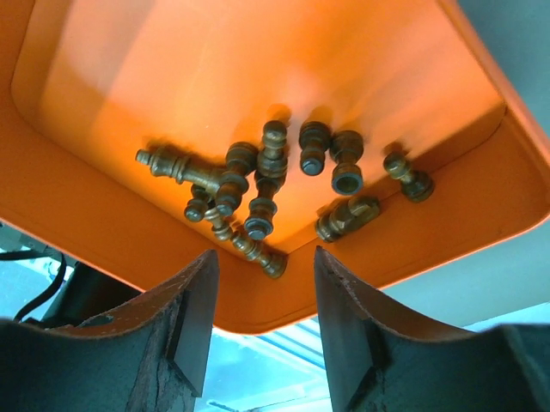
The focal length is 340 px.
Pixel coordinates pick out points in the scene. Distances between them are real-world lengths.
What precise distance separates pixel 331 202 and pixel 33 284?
0.977 feet

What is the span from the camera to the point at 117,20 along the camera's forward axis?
140mm

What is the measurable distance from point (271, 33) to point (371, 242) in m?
0.112

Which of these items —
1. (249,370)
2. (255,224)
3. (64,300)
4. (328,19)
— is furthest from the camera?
(249,370)

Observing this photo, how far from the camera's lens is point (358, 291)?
3.76 inches

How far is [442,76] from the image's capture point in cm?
13.9

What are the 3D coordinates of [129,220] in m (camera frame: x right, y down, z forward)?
(-0.087, 0.007, 0.201)

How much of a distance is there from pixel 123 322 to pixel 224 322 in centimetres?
14.6

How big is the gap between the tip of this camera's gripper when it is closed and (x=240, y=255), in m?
0.097

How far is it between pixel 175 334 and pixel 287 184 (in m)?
0.125

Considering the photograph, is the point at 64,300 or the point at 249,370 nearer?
the point at 64,300

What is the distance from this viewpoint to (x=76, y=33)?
0.146m

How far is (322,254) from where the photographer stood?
13.3cm

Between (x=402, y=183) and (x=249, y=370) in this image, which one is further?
(x=249, y=370)

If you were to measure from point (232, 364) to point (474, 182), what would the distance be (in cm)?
34.4

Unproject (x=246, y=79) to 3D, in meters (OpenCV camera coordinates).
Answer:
(-0.013, -0.058, 0.151)

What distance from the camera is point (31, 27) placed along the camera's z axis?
5.74 inches

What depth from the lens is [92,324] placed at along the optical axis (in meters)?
0.068

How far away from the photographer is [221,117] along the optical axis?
16.7cm

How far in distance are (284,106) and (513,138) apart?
99mm

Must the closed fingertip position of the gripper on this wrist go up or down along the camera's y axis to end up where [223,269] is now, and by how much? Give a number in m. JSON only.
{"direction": "down", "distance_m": 0.021}

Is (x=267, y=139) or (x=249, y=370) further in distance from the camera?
(x=249, y=370)

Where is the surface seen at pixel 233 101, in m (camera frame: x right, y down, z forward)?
(-0.020, -0.051, 0.160)

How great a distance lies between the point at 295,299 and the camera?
20.3 cm

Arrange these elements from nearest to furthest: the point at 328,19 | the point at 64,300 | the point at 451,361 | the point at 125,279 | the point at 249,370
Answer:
the point at 451,361 < the point at 328,19 < the point at 125,279 < the point at 64,300 < the point at 249,370

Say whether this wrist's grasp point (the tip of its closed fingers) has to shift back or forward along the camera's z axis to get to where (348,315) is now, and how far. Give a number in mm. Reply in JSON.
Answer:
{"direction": "back", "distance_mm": 65}

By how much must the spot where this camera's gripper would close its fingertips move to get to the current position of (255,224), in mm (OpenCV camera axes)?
(-5, -13, 5)
